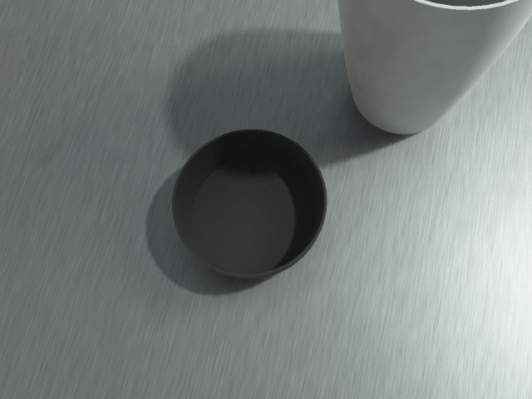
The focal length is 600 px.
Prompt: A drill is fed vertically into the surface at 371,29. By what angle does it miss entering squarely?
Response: 86°

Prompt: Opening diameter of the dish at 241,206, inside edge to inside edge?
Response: 0.06 m

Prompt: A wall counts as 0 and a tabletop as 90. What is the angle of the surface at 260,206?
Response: 90°

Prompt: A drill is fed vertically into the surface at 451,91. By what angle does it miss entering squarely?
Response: 83°

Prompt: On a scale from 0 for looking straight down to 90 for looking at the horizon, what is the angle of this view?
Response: 18°

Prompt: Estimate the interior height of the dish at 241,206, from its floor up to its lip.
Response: 0.02 m

